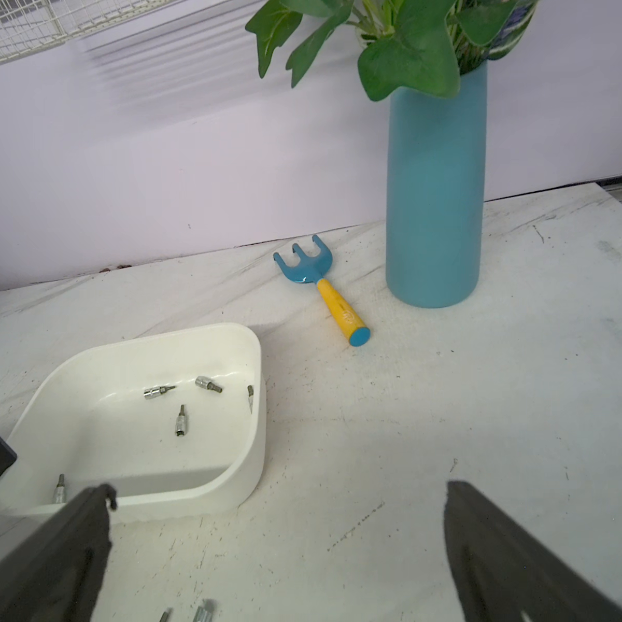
**If a level laser beam moves upward across the image from its bottom, which of the yellow handle seen at 356,331 or the blue vase seen at 435,128 does it cross first?**
the yellow handle

**Relative to the blue vase seen at 435,128, does the gripper go toward or away from it when sliding slightly left in the camera's view?**
away from

